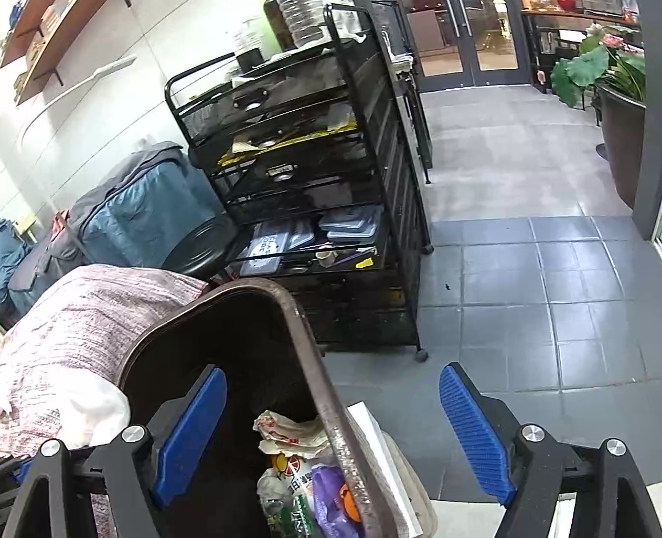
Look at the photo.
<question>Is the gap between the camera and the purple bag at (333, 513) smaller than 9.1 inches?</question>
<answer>no</answer>
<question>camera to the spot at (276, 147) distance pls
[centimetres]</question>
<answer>Around 52.9 centimetres.</answer>
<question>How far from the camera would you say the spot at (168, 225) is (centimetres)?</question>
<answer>The depth is 97.0 centimetres.</answer>
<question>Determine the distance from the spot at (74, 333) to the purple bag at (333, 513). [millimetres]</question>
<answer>It comes to 357 millimetres.</answer>
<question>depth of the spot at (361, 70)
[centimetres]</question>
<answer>About 47.2 centimetres.</answer>
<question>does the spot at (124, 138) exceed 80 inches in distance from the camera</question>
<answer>no</answer>
